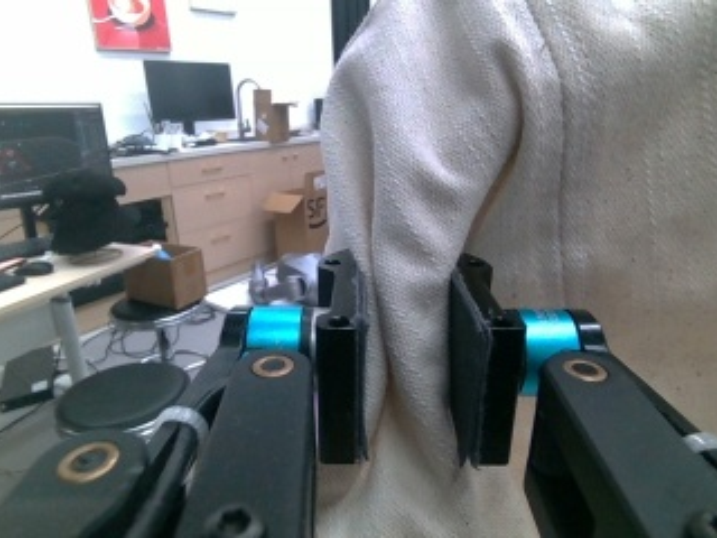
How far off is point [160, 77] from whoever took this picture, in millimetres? I'd say 2996 millimetres.
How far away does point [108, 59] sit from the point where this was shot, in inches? It's about 114.0 inches away.
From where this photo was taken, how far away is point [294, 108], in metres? Somewhere near 3.805 metres.
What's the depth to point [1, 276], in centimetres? The depth is 135.5 centimetres.
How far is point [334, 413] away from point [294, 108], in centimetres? Around 397.0 centimetres.
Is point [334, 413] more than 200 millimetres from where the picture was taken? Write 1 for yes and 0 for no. 0
